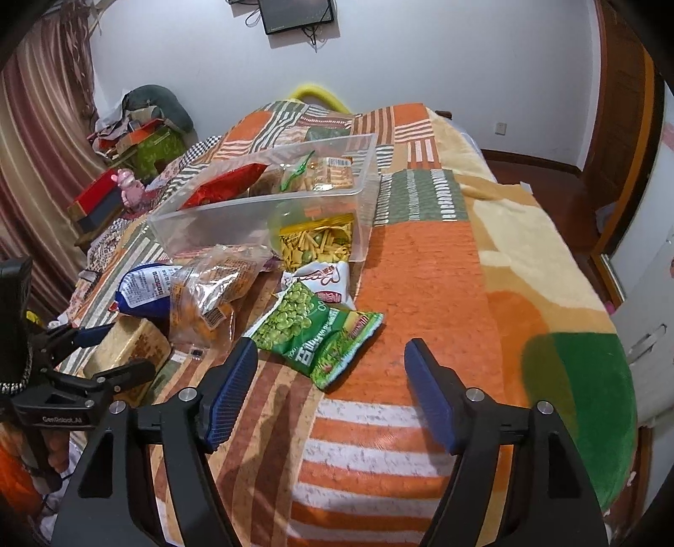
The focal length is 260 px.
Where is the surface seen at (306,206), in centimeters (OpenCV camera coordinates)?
(-1.7, -5.6, 19.6)

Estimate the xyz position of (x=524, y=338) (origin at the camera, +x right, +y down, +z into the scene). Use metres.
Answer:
(0.127, 0.038, 0.131)

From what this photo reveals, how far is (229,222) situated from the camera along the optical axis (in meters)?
0.227

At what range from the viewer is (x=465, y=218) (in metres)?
0.232

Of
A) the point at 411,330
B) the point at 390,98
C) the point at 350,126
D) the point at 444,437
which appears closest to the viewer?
the point at 444,437

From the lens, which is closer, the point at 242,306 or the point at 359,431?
the point at 359,431

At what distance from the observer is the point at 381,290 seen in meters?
0.197

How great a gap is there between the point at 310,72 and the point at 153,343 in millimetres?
1653

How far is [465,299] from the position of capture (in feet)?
0.557

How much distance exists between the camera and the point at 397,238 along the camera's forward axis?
0.239m

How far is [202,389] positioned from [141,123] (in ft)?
6.612

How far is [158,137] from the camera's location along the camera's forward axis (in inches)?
50.21

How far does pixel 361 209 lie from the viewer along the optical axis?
19.9cm

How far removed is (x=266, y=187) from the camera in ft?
0.968

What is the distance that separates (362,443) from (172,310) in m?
0.165

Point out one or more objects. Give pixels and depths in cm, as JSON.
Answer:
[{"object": "green pea packet", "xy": [315, 332], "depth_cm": 14.9}]

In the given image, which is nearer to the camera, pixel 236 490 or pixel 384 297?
pixel 236 490

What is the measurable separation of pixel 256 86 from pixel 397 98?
2.891 ft
